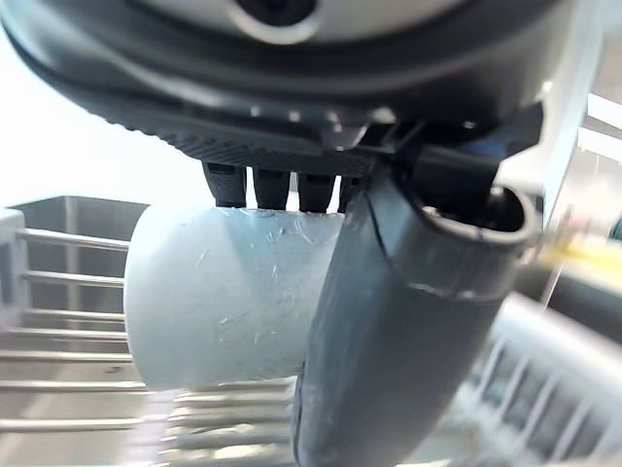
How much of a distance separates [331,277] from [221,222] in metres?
0.056

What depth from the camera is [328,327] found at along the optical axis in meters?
0.065

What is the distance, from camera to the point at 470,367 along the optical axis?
64 mm

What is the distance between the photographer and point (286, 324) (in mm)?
97

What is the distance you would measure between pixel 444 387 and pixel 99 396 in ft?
0.532

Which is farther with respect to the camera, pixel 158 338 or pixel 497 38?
pixel 158 338

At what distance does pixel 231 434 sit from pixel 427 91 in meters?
0.168

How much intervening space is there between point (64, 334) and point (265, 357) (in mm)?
157

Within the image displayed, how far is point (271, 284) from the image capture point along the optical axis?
9.8 centimetres

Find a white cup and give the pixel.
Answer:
[219, 306]

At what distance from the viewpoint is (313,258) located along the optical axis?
103 millimetres

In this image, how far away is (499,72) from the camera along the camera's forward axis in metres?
0.045

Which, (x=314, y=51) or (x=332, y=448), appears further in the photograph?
(x=332, y=448)

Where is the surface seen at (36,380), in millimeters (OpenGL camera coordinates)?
(-141, -67, -143)

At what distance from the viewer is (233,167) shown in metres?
0.104

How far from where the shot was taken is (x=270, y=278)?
0.099 m

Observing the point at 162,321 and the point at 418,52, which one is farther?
the point at 162,321

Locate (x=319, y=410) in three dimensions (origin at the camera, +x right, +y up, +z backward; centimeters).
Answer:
(-0.1, -4.0, -7.1)
